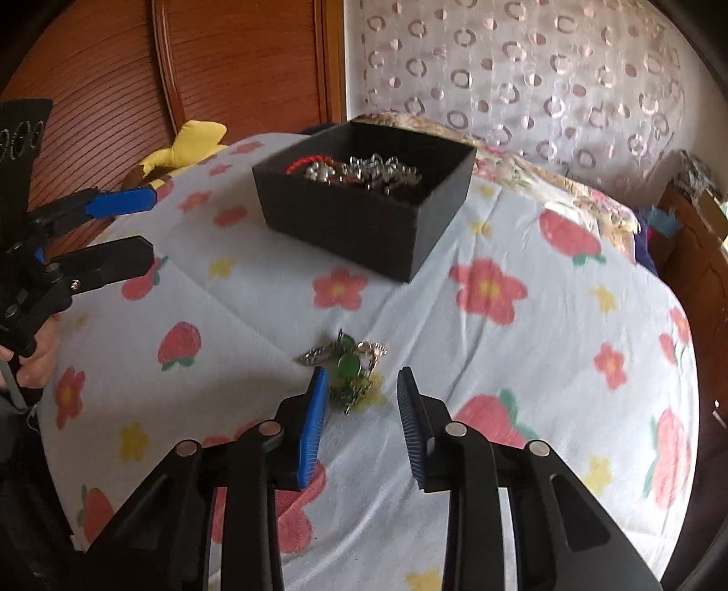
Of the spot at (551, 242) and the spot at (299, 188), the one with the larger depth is the spot at (551, 242).
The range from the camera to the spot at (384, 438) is twelve centimetres.
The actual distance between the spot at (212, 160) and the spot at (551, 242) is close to forty-five centimetres.
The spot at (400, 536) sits nine centimetres from the camera.
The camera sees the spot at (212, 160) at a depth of thirty-four centimetres.
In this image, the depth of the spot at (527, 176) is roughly eighty-eight centimetres.
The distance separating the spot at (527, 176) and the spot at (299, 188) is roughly one hundred eight centimetres.
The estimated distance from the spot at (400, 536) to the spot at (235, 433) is nine centimetres.
